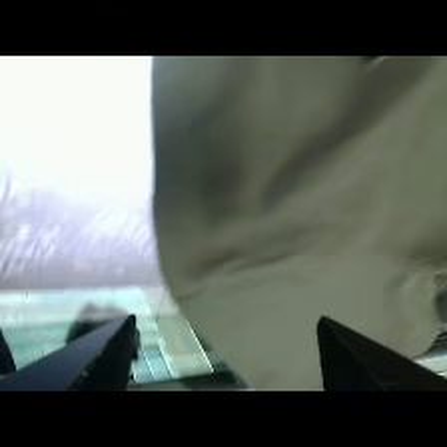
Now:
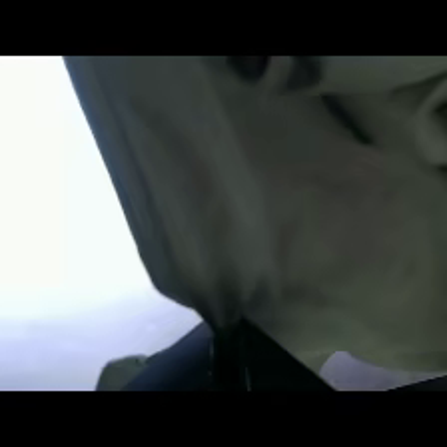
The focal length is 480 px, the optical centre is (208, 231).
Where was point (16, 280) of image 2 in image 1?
[85, 128]
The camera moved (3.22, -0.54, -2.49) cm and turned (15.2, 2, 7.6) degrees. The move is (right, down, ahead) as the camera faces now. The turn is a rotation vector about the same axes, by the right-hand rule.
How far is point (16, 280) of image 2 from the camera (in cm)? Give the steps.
In image 1: (85, 128)
Lens distortion: small
Without the rotation = (85, 128) rotated by (-15.2, -2, -7.6) degrees = (65, 274)
Parallax in x = 65 - 16 = 49 px
Pixels from centre = 65 - 208 = -143 px
Depth = (focal length × move right - pixels from centre × move ahead) / parallax = (480 × 3.22 - (-143) × (-2.49)) / 49 = (1545.6 - 356.07) / 49 = 1189.53 / 49 = 24.3 cm
